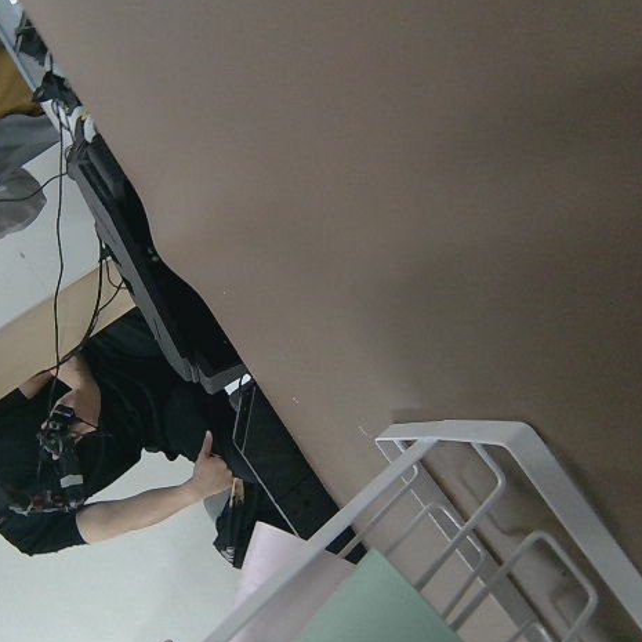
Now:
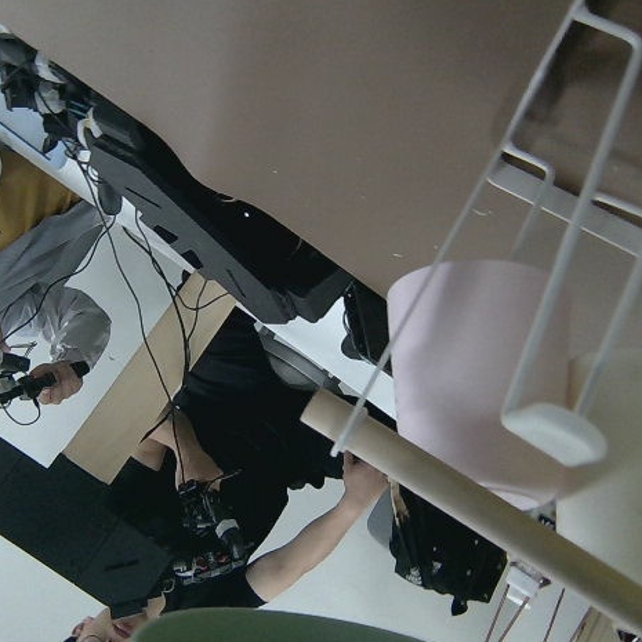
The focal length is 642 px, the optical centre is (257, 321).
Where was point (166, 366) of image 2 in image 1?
[67, 327]
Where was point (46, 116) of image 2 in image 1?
[48, 75]
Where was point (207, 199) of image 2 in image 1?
[159, 267]
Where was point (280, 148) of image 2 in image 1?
[236, 287]
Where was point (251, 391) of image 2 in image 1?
[144, 357]
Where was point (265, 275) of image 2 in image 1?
[185, 345]
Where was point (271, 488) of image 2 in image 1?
[127, 448]
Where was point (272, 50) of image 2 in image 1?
[255, 243]
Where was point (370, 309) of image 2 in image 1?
[261, 416]
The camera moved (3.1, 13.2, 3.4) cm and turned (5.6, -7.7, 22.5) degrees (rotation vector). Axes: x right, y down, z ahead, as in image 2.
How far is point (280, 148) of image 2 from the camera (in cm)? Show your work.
Same point in image 1: (236, 287)
Lens distortion: small
Without the rotation = (236, 287) rotated by (-5.6, 7.7, -22.5) degrees = (321, 342)
Disparity in y = 342 - 148 = 194 px
Pixels from centre = 342 - 321 = 21 px
Depth = (focal length * move down - pixels from centre * move ahead) / disparity = (642 * 13.2 - 21 * 3.4) / 194 = (8474.4 - 71.4) / 194 = 8403 / 194 = 43.3 cm
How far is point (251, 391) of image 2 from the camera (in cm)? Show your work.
Same point in image 1: (144, 357)
Lens distortion: small
Without the rotation = (144, 357) rotated by (-5.6, 7.7, -22.5) degrees = (263, 442)
Disparity in y = 442 - 391 = 51 px
Pixels from centre = 442 - 321 = 121 px
Depth = (focal length * move down - pixels from centre * move ahead) / disparity = (642 * 13.2 - 121 * 3.4) / 51 = (8474.4 - 411.4) / 51 = 8063 / 51 = 158.1 cm
